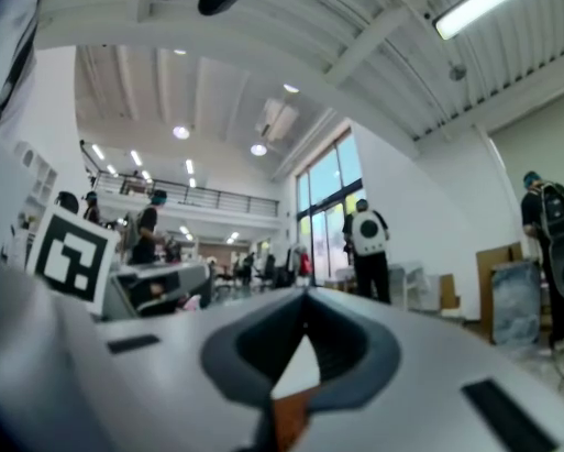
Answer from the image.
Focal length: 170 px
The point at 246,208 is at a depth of 7.14 m.
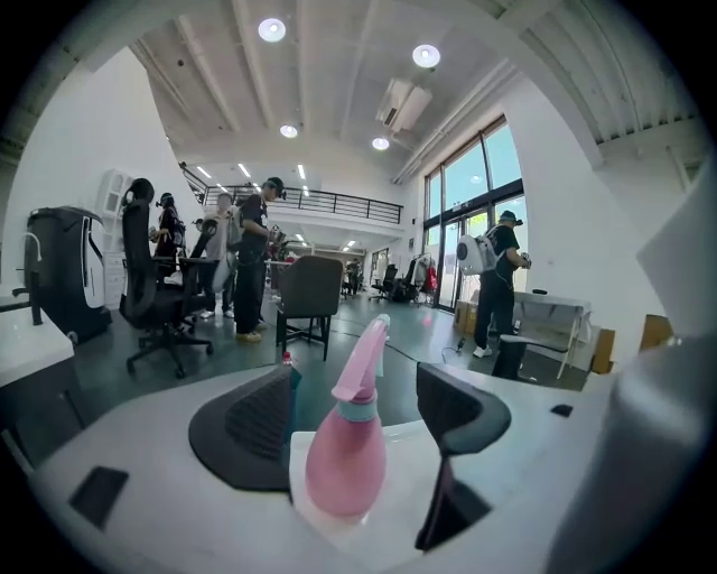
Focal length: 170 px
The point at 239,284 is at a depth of 1.39 m.
